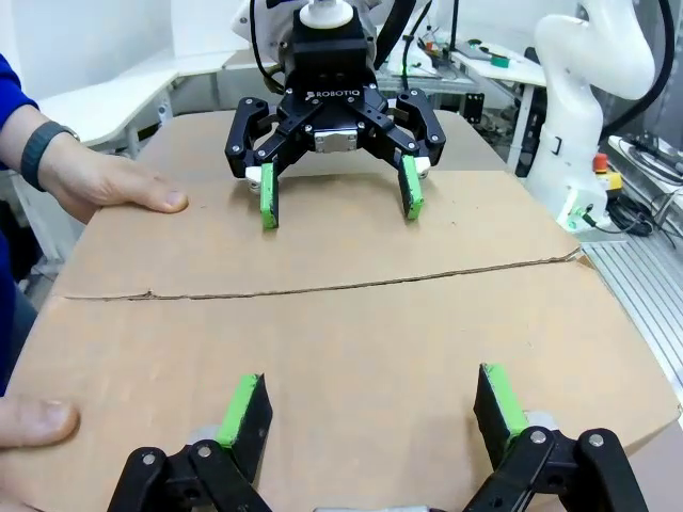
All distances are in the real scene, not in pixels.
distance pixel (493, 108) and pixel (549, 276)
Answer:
Around 3326 millimeters
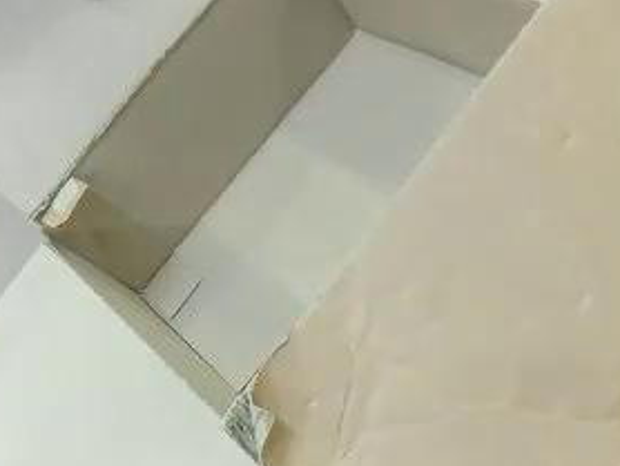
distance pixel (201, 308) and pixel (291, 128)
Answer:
Around 138 millimeters
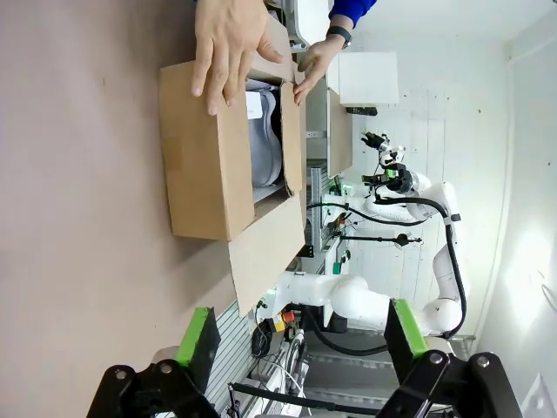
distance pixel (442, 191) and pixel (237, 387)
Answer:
Around 840 millimeters
